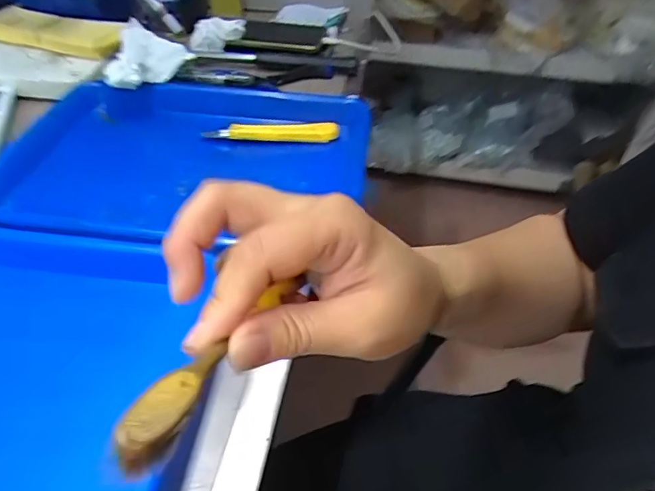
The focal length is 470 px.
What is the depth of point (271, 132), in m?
0.48
